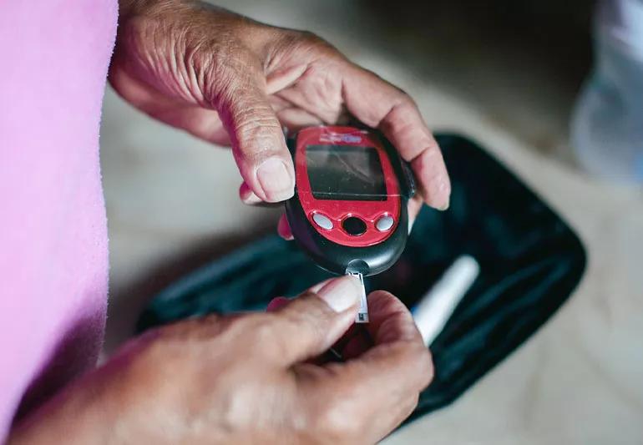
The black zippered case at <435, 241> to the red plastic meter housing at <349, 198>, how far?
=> That's roughly 16.3cm.
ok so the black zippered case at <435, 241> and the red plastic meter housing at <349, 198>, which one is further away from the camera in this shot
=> The black zippered case is farther.
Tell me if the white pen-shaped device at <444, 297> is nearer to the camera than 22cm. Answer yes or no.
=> No.
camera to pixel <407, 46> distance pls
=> Looks like 70.1cm.
